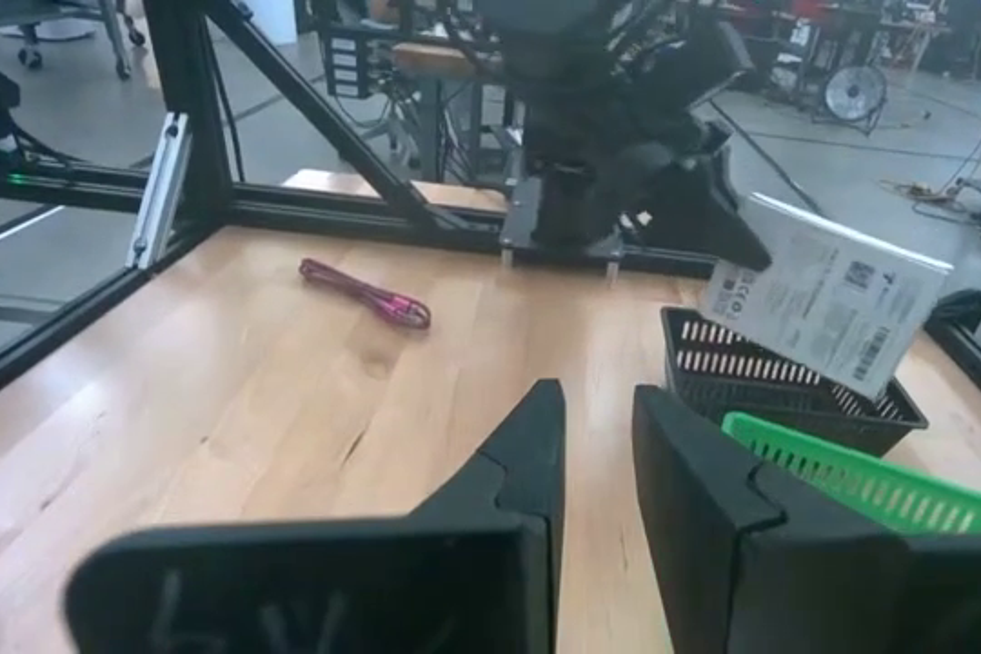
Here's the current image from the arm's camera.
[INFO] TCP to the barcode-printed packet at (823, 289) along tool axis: 24 centimeters.
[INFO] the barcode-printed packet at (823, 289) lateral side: Right.
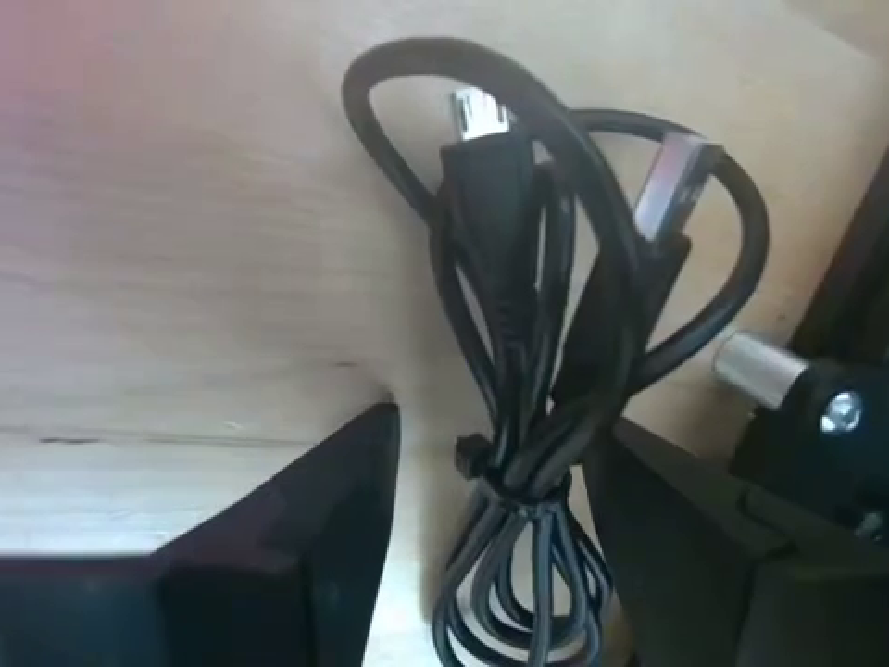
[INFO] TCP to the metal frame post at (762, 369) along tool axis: 2 centimeters.
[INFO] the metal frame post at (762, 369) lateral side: Right.
